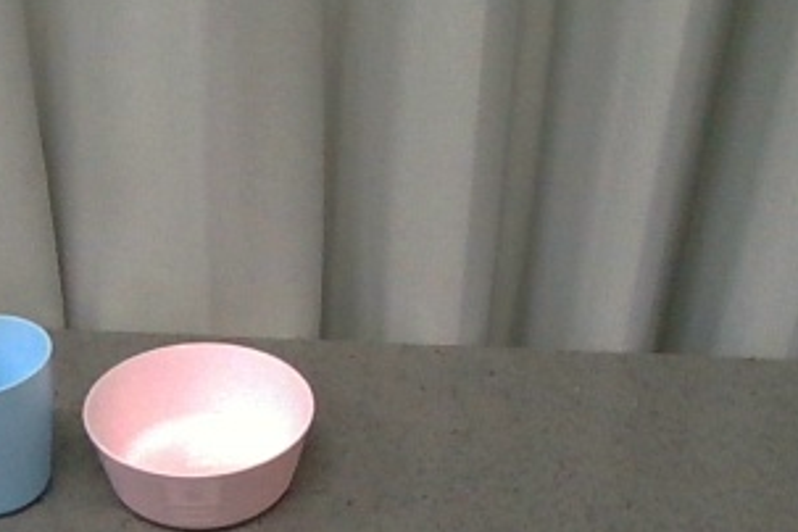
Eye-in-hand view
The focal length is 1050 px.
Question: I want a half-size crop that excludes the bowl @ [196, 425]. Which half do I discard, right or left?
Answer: left

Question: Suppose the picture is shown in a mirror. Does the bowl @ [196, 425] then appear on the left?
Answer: no

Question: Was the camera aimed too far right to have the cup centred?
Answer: yes

